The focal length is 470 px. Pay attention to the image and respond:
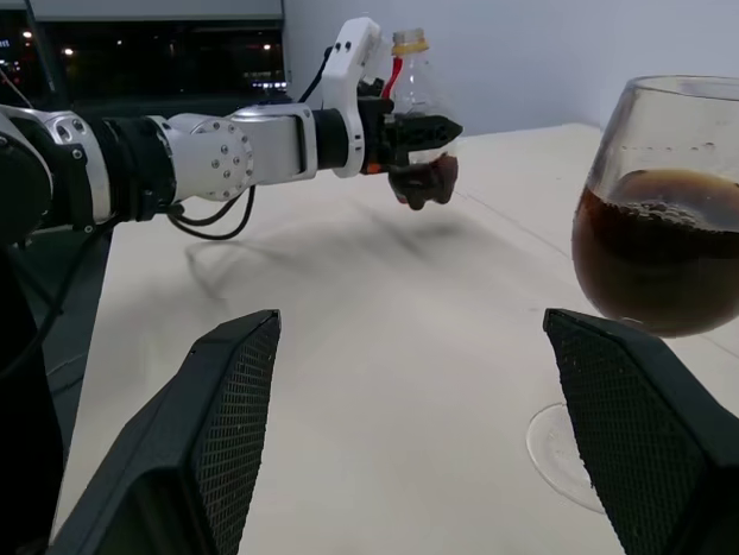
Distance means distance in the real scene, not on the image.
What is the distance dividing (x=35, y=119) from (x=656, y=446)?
0.33 meters

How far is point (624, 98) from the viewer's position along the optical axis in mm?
180

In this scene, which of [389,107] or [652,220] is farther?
[389,107]

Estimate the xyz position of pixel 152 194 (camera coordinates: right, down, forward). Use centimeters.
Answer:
(-14.5, -5.5, 31.3)

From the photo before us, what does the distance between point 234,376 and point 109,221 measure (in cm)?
28.8

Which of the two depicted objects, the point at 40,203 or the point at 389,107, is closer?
the point at 40,203

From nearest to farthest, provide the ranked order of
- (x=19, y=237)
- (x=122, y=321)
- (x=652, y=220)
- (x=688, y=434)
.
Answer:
(x=688, y=434), (x=652, y=220), (x=19, y=237), (x=122, y=321)

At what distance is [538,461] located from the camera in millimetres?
250

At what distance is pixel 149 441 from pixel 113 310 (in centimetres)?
35.1

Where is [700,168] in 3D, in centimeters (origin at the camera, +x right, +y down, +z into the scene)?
(11.3, -3.7, 16.3)

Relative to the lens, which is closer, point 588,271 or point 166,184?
point 588,271

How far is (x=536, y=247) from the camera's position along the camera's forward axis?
470 mm

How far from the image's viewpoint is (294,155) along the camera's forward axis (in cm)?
38.3

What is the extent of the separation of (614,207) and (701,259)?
3.4 centimetres

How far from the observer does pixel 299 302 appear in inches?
14.97

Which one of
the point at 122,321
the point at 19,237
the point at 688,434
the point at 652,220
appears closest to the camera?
the point at 688,434

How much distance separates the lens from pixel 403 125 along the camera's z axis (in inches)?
16.29

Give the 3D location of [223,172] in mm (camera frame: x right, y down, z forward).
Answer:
(-107, -76, 344)

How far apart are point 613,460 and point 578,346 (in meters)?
0.02

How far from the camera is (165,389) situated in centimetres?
6.7

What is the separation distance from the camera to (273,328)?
0.10 metres

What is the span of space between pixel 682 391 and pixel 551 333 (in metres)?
0.04

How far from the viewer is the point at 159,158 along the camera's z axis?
1.022 ft
